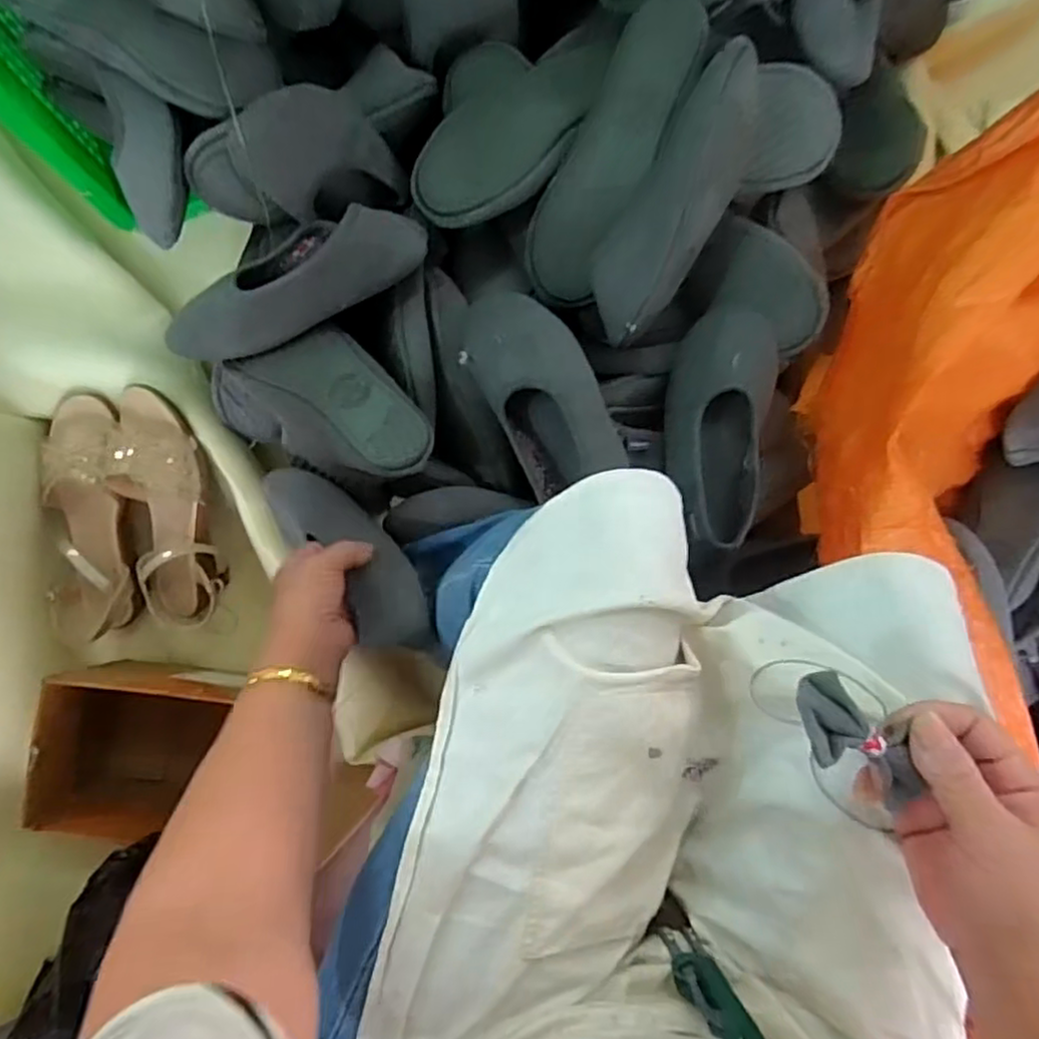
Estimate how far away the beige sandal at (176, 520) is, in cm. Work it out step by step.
Edges: (130, 387), (202, 623)
Real size across the view ≈ 25.6 cm
Size in pixels = √((202 − 130)² + (623 − 387)²) = 247 px
Focal length ≈ 690 px
Distance from the camera = focal length × real size / size in pixels = 690 × 25.6 / 247 = 71.5 cm
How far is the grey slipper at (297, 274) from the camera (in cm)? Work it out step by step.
Edges: (172, 350), (414, 220)
Real size across the view ≈ 23.6 cm
Size in pixels = √((414 − 172)² + (350 − 220)²) = 275 px
Distance from the camera = focal length × real size / size in pixels = 690 × 23.6 / 275 = 59.2 cm
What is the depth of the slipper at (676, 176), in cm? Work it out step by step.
Edges: (757, 66), (604, 330)
Real size across the view ≈ 25.7 cm
Size in pixels = √((757 − 604)² + (330 − 66)²) = 305 px
Distance from the camera = focal length × real size / size in pixels = 690 × 25.7 / 305 = 58.1 cm
